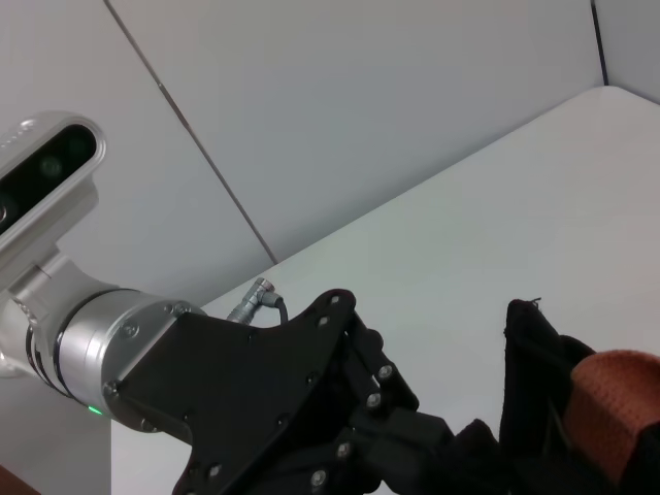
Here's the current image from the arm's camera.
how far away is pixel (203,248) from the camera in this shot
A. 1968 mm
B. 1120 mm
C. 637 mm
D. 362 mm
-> C
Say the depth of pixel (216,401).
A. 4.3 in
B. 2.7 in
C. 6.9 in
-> C
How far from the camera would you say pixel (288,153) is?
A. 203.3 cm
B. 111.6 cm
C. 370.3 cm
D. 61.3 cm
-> D
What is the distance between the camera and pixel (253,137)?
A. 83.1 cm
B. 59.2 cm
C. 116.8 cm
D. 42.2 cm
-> B
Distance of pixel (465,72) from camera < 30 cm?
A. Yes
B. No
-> B
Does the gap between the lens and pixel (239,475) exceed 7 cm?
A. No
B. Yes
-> B
